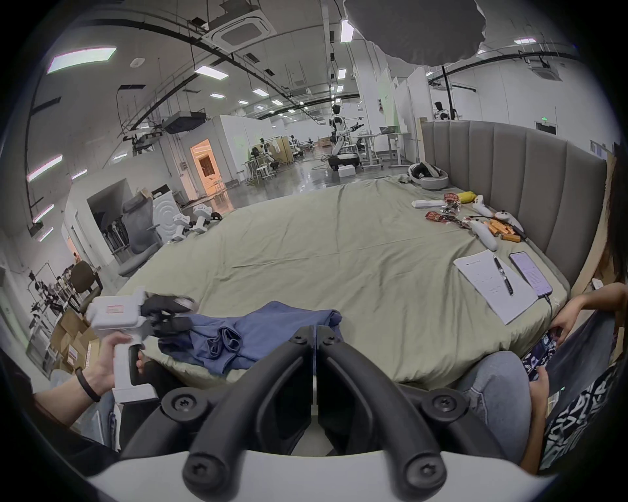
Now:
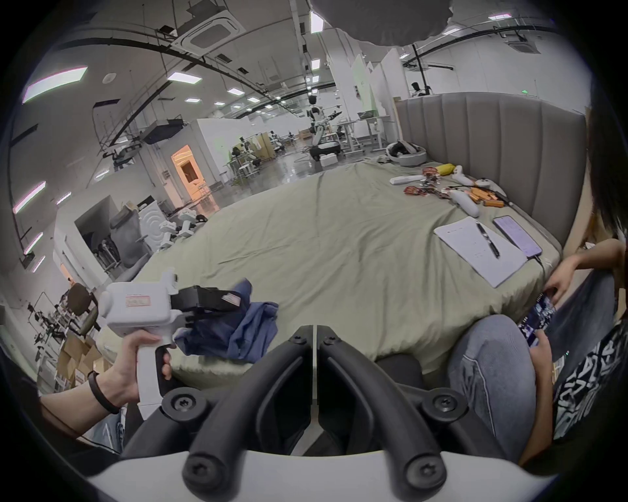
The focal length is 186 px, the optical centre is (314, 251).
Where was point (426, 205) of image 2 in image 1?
[447, 233]
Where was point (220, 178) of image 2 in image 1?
[236, 176]
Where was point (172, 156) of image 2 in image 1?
[192, 149]
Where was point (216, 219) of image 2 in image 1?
[231, 220]
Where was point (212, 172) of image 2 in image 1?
[229, 169]
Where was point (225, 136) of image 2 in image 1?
[246, 135]
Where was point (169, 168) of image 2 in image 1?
[187, 160]
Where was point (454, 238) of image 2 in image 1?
[472, 271]
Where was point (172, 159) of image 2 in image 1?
[191, 151]
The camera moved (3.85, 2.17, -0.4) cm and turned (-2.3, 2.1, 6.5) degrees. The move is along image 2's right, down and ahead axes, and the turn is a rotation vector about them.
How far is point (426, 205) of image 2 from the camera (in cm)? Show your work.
In image 1: (447, 233)
Lens distortion: too large to triangulate
Depth ≈ 49.6 cm
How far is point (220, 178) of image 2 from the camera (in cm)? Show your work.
In image 1: (236, 176)
Lens distortion: too large to triangulate
Depth ≈ 611.3 cm
